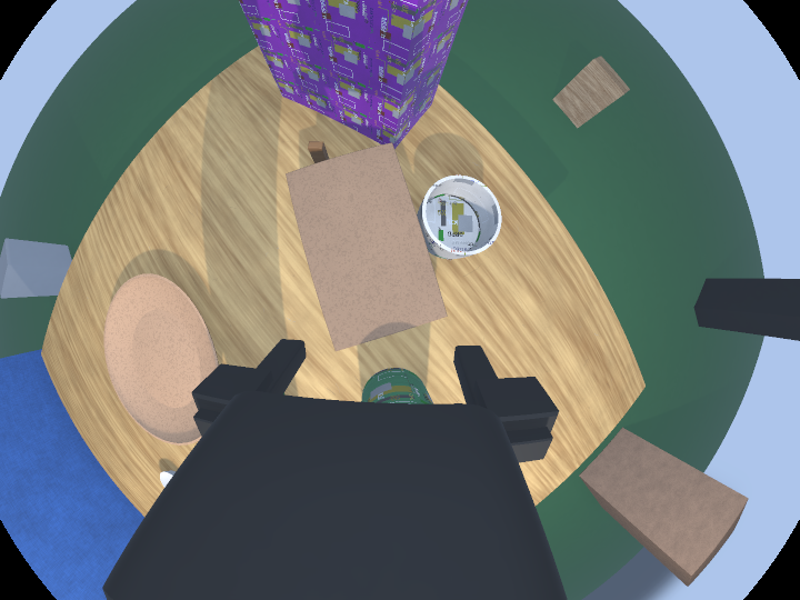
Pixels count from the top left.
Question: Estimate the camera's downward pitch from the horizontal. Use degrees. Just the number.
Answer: 85

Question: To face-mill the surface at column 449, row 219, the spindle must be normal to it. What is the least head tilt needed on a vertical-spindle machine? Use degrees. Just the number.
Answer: 0

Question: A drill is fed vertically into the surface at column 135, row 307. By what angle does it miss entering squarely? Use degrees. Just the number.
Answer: 23

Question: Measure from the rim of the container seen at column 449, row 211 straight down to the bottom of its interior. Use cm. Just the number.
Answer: 5

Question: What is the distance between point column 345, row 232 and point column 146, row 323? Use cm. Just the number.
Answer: 32

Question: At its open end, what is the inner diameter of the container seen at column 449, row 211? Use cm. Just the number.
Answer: 7

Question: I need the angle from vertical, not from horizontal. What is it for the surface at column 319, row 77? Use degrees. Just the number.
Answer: 0

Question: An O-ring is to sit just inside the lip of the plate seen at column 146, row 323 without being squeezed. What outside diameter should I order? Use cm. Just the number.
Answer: 22

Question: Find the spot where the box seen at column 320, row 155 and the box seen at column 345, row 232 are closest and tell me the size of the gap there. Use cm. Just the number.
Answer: 2

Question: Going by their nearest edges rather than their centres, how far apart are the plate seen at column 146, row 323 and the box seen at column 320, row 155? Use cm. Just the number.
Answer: 21

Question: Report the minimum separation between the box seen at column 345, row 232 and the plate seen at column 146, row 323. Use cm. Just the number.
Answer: 14

